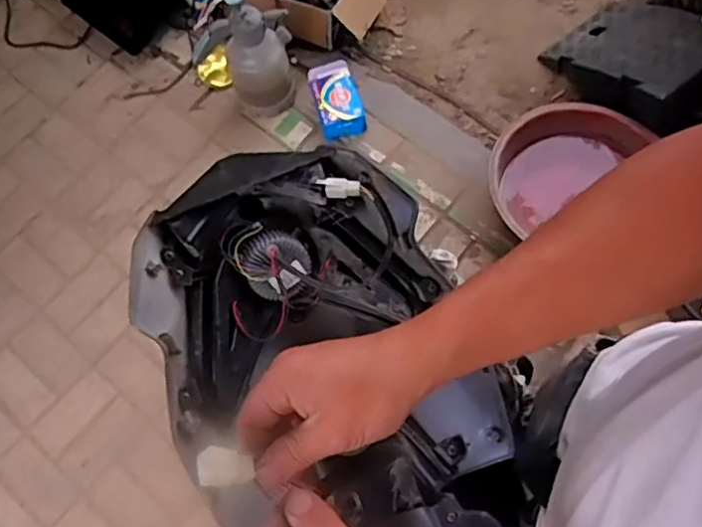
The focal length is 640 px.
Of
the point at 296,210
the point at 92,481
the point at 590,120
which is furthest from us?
the point at 590,120

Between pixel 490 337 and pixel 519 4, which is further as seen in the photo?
pixel 519 4

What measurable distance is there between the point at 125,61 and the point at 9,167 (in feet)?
1.300

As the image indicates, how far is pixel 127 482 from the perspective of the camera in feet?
4.162

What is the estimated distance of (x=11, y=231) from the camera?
1.531m

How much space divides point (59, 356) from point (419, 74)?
109.6 centimetres

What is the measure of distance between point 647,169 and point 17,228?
1.534 metres

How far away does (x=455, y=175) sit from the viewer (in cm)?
151.5

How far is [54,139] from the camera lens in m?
1.609

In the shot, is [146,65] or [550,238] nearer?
[550,238]

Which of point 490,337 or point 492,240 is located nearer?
point 490,337

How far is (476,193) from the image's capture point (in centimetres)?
148.9

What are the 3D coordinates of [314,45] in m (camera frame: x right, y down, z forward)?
(-0.091, -0.546, 1.618)

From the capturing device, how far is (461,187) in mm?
1500

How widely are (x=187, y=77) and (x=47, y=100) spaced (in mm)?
368

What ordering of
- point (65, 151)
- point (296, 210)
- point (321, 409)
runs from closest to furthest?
1. point (321, 409)
2. point (296, 210)
3. point (65, 151)

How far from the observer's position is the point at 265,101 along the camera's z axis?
1.561 m

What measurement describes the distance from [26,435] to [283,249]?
107.1cm

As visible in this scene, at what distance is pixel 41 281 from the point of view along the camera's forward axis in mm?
1469

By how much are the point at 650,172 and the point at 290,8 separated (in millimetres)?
1362

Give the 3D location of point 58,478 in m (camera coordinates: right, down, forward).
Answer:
(-0.606, 0.446, 1.298)

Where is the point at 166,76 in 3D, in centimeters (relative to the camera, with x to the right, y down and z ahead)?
(-47.0, -47.6, 163.8)

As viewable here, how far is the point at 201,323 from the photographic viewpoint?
0.547 meters
